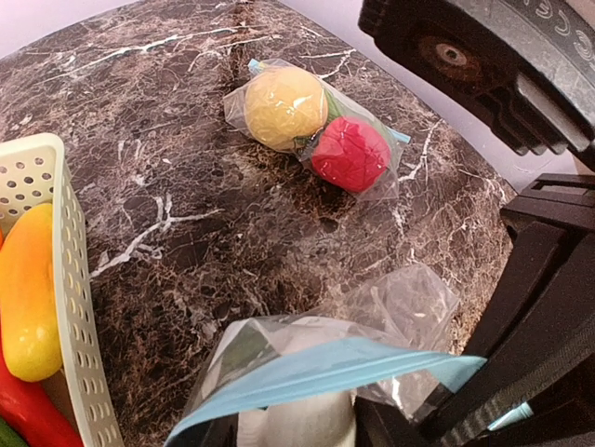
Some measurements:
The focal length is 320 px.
the point at (465, 352) camera depth - 7.2 cm.
camera range gap the point at (252, 27) over the point at (436, 206) - 7.8 cm.
distance camera to the point at (84, 14) - 35.6 cm.
the point at (337, 255) distance to camera - 26.7 cm.
more distant: the point at (284, 427) or the point at (112, 195) - The point at (112, 195).
distance from the point at (252, 27) to the point at (112, 195) - 32.8 cm.
the point at (337, 255) to the point at (284, 427) dist - 19.4 cm.
3D dist the point at (465, 352) to the point at (84, 14) - 59.6 cm.
